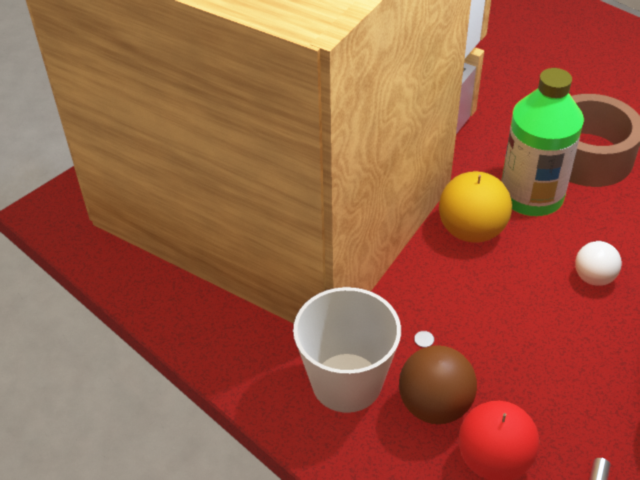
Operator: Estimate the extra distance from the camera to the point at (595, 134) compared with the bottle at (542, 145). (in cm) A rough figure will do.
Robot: 16 centimetres
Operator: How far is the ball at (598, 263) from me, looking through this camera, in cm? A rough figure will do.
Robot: 88 centimetres
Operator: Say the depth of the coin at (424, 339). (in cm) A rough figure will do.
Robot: 86 centimetres
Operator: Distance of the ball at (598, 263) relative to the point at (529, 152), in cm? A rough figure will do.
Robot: 13 centimetres
